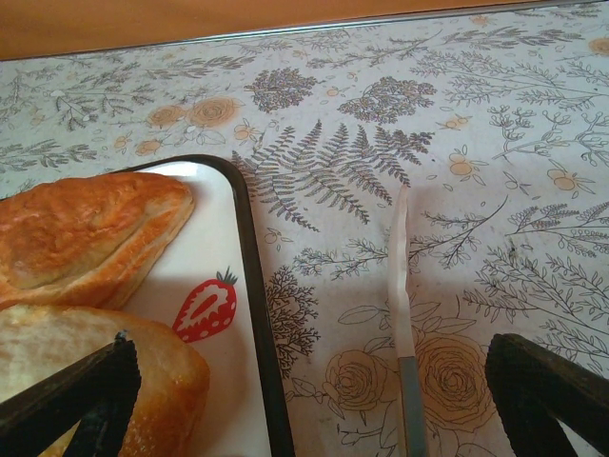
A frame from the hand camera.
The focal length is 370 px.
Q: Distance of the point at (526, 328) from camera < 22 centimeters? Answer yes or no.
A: Yes
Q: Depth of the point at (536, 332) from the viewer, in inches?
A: I'd say 6.5 inches.
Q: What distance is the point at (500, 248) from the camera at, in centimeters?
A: The camera is 19.3 centimeters from the point at (500, 248).
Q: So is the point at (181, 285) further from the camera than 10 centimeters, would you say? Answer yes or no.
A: Yes
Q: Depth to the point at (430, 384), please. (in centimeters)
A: Looks like 15.8 centimeters.
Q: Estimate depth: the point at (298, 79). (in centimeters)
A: Estimated at 31.1 centimeters.
